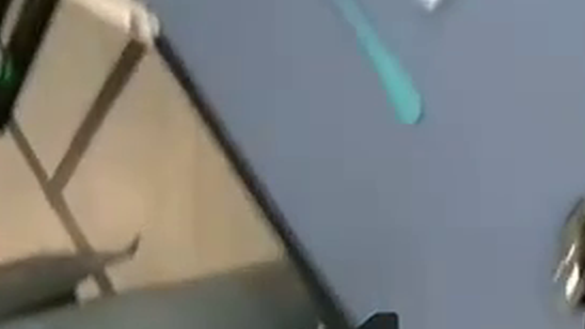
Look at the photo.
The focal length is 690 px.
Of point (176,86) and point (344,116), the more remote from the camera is point (176,86).
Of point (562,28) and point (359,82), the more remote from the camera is point (359,82).
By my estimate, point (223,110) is 0.559 metres from the camera.
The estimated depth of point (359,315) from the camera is 0.494 metres.
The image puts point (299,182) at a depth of 0.514 metres.
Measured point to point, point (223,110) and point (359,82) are 0.138 metres apart.
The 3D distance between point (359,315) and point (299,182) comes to 0.105 metres.
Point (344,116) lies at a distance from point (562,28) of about 0.164 metres.
